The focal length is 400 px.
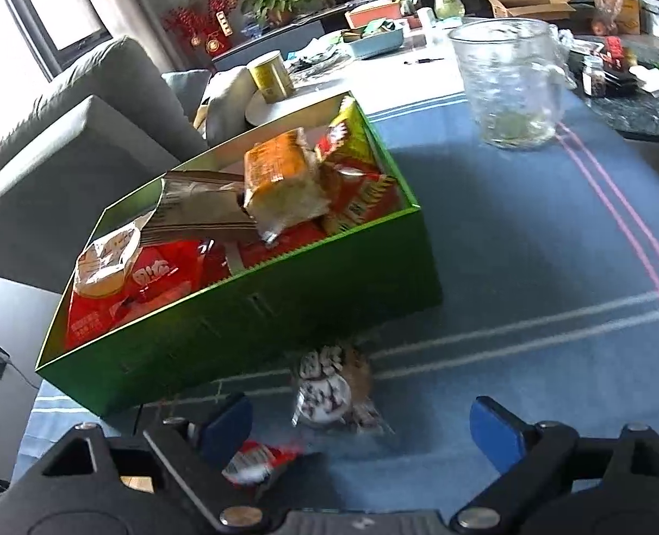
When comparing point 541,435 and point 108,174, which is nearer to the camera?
point 541,435

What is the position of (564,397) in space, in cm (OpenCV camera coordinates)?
(10.8, 5.8, 15.6)

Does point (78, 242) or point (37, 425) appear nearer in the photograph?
point (37, 425)

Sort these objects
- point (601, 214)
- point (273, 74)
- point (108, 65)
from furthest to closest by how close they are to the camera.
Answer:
1. point (273, 74)
2. point (108, 65)
3. point (601, 214)

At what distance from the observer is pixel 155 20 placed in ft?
6.14

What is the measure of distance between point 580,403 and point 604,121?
27.5 centimetres

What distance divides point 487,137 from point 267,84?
0.73 meters

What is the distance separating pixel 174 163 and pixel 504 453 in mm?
706

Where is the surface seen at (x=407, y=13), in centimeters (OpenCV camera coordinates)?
(21.9, -78.4, 104.1)

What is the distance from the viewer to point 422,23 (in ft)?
3.27

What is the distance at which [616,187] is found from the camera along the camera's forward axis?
0.757ft

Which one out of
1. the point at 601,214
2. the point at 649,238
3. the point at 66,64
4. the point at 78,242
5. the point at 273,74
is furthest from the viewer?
the point at 66,64

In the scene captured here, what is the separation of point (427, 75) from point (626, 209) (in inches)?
24.35

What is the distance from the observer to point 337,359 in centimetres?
19.4

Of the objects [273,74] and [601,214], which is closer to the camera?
[601,214]

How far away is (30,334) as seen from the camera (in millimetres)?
1021

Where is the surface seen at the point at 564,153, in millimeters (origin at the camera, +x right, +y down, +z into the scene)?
(185, -96, 276)

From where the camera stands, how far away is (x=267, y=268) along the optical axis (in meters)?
0.19

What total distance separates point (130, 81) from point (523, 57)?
57.6 centimetres

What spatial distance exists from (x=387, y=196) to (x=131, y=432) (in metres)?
0.23

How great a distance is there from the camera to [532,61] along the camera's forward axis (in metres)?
0.24

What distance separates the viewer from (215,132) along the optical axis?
805 millimetres

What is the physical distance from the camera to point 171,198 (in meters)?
0.24
